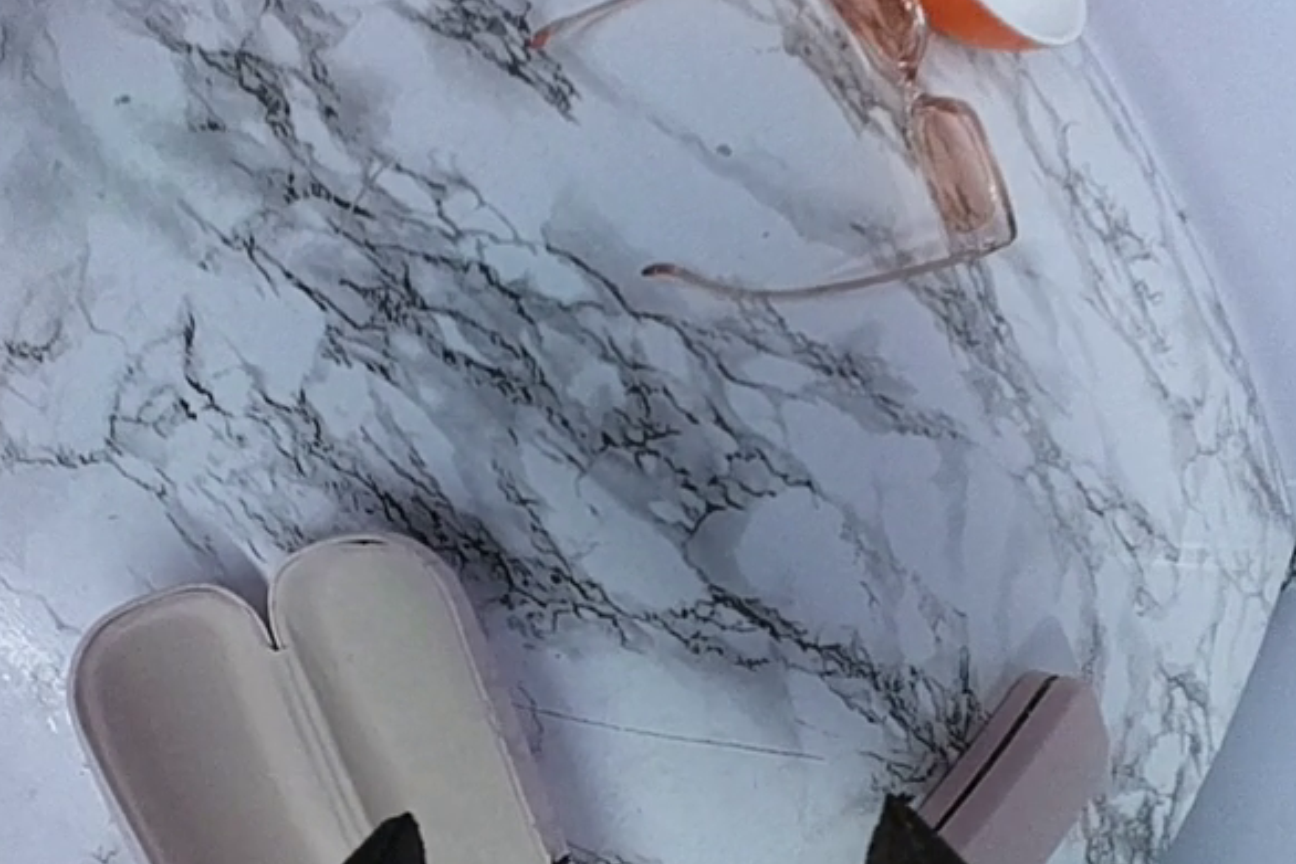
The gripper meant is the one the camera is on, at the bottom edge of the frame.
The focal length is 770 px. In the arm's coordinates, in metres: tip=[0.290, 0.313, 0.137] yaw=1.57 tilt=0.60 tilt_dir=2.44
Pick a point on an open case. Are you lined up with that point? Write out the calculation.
Open case: at (326, 765)
Spot straight below the gripper: (482, 679)
Gap right in the picture: about -0.042 m
Gap up in the picture: about -0.030 m
Picture right, in the arm's axes = (cos(yaw), sin(yaw)) = (cos(1.57), sin(1.57)) = (0.001, 1.000)
Picture up, in the arm's axes = (-sin(yaw), cos(yaw)) = (-1.000, 0.001)
Move = gap right * picture right + gap up * picture up = -0.042 * (0.001, 1.000) + (-0.030) * (-1.000, 0.001) = (0.030, -0.042) m
Goal = tip + move = (0.290, 0.313) + (0.030, -0.042) = (0.320, 0.271) m
Distance to move = sqrt(0.030^2 + (-0.042)^2) = 0.052 m
Lined up (within 0.02 m)? 0.052 >= 0.02, so no
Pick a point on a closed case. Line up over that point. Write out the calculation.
Closed case: at (980, 801)
Spot straight below the gripper: (482, 679)
Gap right in the picture: about 0.193 m
Gap up in the picture: about -0.082 m
Picture right, in the arm's axes = (cos(yaw), sin(yaw)) = (cos(1.57), sin(1.57)) = (0.001, 1.000)
Picture up, in the arm's axes = (-sin(yaw), cos(yaw)) = (-1.000, 0.001)
Move = gap right * picture right + gap up * picture up = 0.193 * (0.001, 1.000) + (-0.082) * (-1.000, 0.001) = (0.082, 0.193) m
Goal = tip + move = (0.290, 0.313) + (0.082, 0.193) = (0.372, 0.506) m
Distance to move = sqrt(0.082^2 + 0.193^2) = 0.210 m
Lined up to begin with (within 0.02 m)? 0.210 >= 0.02, so no
